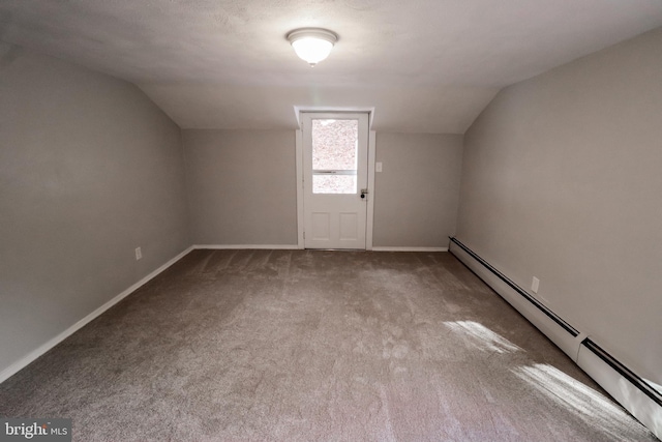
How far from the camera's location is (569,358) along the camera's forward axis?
212cm

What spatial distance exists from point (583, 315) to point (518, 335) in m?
0.46

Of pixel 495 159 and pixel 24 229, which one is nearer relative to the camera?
pixel 24 229

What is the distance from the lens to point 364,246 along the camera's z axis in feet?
14.8

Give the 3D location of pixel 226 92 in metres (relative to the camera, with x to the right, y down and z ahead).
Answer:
(-1.14, -1.40, 3.45)

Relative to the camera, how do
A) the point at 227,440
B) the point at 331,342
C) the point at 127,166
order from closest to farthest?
the point at 227,440 < the point at 331,342 < the point at 127,166

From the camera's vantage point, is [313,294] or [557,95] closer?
[557,95]

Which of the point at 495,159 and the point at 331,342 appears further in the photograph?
the point at 495,159

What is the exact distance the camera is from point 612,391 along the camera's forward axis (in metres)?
1.78

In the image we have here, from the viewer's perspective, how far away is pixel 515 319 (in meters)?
2.63

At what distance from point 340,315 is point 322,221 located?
193 centimetres

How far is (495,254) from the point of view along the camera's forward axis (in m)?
3.31

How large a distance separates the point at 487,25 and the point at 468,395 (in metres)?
2.04

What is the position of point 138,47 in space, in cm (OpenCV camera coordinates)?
(-127, -115, 209)

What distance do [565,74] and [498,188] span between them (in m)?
1.23

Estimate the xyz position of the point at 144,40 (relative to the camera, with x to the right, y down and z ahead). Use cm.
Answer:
(-116, -112, 197)

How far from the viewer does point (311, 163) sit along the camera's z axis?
423 centimetres

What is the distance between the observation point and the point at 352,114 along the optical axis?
4.05 meters

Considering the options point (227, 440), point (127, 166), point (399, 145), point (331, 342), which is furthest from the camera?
point (399, 145)

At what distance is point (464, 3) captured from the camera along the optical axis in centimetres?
145

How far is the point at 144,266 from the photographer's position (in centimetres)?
337

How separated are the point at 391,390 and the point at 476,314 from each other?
50.2 inches

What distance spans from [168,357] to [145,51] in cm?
210
